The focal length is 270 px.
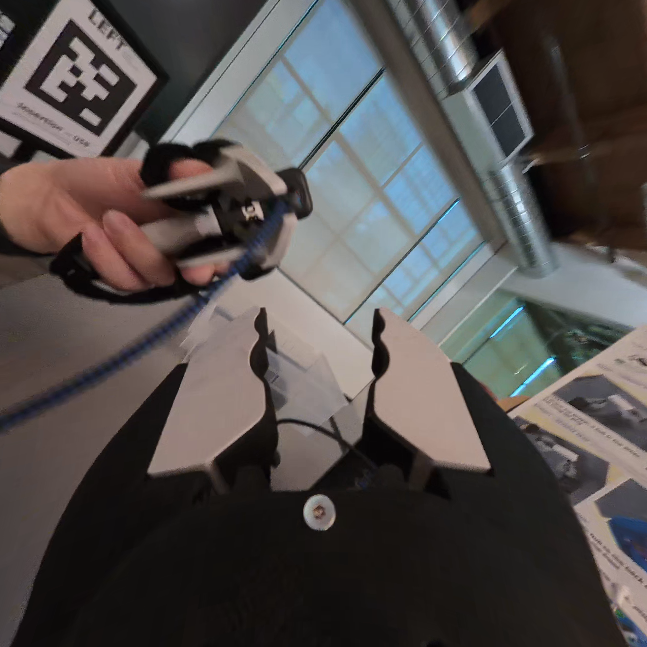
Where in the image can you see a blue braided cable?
(146,339)

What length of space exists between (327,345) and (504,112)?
2.667 meters

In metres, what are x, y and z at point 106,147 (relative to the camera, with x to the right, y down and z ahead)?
(-0.533, -0.432, 0.668)

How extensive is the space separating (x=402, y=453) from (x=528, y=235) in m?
3.519

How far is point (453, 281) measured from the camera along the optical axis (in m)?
3.577

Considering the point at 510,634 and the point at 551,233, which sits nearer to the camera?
the point at 510,634

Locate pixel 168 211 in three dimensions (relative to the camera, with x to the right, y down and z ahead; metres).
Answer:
(-0.102, -0.074, 0.179)

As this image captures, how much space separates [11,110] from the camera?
501 millimetres

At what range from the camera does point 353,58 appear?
2.434 meters

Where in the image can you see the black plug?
[300, 193]

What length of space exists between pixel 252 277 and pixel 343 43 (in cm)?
325.4

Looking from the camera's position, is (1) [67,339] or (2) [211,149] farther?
(1) [67,339]

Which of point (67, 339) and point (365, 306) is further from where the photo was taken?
point (365, 306)

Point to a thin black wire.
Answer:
[314,428]

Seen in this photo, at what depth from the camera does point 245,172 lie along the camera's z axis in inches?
5.05

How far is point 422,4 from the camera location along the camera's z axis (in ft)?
5.876

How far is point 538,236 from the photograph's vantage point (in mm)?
2768

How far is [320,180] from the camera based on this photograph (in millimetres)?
2752

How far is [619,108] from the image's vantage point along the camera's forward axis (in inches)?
81.73

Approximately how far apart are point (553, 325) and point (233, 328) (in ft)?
17.298
